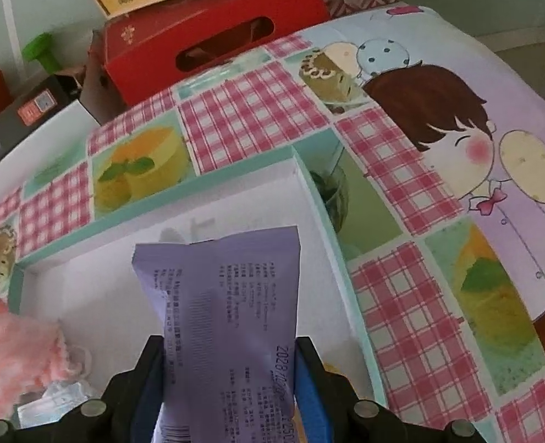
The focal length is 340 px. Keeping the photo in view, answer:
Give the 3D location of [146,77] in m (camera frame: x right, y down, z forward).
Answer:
(-0.170, -0.209, 0.425)

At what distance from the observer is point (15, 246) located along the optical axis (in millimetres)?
326

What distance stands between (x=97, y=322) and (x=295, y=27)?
46.1 cm

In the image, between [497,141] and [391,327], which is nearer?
[391,327]

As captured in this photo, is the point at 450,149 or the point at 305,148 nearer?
the point at 450,149

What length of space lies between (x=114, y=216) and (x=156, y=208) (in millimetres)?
38

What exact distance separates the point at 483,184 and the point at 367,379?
16.1cm

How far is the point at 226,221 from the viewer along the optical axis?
0.257 metres

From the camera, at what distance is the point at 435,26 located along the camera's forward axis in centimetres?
32.1

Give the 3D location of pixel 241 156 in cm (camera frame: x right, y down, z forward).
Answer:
(-2.6, -5.6, 28.9)

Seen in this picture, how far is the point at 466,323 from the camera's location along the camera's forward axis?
178 millimetres

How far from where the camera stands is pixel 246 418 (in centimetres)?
10.1

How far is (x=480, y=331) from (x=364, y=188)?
0.424 feet

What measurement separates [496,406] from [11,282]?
409 millimetres

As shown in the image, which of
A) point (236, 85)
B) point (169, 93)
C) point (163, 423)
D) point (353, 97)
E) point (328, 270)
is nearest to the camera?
point (163, 423)

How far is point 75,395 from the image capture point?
7.37 inches

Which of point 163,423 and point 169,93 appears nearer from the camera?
point 163,423

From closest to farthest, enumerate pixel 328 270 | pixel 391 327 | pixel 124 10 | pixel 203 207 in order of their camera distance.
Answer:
pixel 391 327, pixel 328 270, pixel 203 207, pixel 124 10

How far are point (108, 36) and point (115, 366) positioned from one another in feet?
1.724

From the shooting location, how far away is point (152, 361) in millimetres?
94

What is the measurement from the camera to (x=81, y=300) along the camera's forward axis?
25.5 cm

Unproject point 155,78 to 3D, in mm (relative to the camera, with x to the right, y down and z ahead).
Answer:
(-158, -208, 430)

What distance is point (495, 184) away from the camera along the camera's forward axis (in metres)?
0.211
